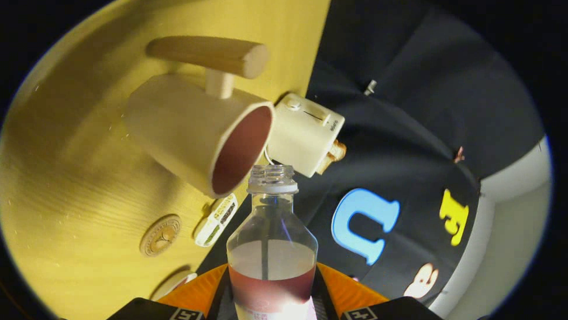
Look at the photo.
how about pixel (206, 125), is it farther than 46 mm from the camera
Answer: Yes
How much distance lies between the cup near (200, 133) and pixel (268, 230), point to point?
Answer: About 68 mm, straight-line.
